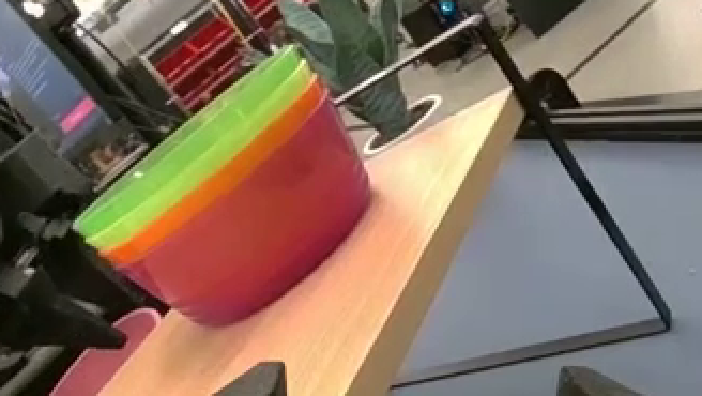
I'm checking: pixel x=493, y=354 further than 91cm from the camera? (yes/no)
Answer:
No
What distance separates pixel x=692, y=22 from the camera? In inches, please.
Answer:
117.4in
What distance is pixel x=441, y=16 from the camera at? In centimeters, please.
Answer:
505.4cm
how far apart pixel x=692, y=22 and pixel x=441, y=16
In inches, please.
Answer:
89.9in
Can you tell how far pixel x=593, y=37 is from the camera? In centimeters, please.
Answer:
359.8cm
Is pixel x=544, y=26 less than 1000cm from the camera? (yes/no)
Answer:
Yes
